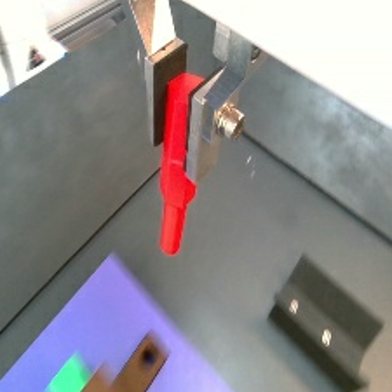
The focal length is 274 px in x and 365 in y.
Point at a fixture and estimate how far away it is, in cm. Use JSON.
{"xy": [325, 319], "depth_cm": 39.7}
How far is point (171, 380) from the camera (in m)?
0.31
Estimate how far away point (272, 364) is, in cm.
37.3
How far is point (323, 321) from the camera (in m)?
0.40
